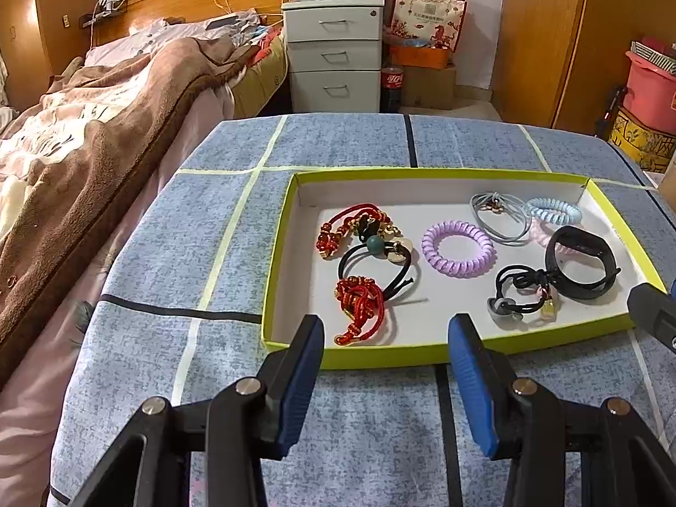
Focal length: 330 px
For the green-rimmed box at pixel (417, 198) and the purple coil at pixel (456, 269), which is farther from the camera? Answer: the green-rimmed box
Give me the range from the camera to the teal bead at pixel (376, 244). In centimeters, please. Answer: roughly 23.4 centimetres
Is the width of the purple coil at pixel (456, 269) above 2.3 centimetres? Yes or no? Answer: yes
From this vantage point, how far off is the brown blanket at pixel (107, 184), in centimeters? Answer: roughly 40.3 centimetres
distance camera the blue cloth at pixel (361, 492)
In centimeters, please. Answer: roughly 12.9 centimetres
